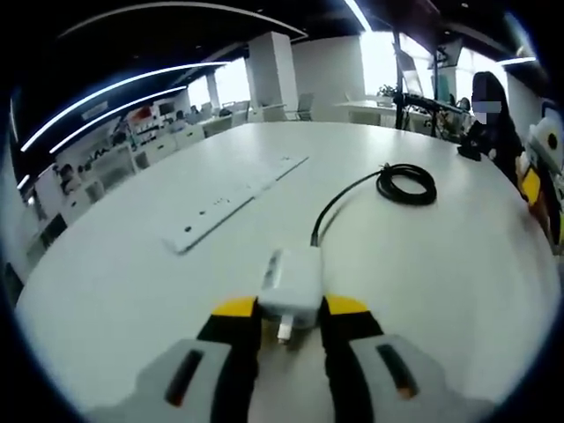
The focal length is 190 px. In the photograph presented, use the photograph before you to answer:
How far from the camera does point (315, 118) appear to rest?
178.43 inches

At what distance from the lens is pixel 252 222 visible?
210mm

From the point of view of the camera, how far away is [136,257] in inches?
6.92

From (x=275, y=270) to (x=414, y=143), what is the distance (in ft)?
1.760

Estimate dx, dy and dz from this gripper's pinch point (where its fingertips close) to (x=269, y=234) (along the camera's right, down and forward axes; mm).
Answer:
(-16, -25, 65)

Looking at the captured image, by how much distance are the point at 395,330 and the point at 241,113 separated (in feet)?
8.550

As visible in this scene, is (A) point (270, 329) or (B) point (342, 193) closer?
(A) point (270, 329)

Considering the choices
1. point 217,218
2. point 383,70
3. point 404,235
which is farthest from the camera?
point 383,70

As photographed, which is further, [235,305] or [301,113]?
[301,113]

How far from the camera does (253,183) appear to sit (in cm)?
29.1

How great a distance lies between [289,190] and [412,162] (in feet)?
0.868

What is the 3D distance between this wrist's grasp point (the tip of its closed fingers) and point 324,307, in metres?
0.040

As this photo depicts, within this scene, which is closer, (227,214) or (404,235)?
(404,235)

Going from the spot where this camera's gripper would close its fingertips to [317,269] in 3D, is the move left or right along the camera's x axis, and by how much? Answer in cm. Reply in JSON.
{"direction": "right", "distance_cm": 2.1}

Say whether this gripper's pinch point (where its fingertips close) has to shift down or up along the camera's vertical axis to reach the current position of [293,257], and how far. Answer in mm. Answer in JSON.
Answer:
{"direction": "up", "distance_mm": 20}

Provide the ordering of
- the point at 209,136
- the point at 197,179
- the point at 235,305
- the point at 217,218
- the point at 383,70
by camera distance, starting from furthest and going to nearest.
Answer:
the point at 383,70
the point at 209,136
the point at 197,179
the point at 217,218
the point at 235,305

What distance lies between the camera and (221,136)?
74.3cm

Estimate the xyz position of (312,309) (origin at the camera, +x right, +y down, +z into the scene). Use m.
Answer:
(0.013, 0.050, 0.084)

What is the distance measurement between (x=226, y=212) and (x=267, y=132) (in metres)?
0.496

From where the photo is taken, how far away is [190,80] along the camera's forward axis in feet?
16.100

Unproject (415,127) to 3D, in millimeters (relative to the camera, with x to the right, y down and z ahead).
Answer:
(1436, -927, 1557)

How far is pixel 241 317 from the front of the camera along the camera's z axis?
0.078 meters

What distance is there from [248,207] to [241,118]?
7.865 feet

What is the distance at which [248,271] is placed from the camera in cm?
15.4

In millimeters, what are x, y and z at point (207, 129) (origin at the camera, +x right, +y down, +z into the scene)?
(-1060, -1085, 2158)

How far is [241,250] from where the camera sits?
176 mm

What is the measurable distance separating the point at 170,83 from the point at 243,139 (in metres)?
6.778
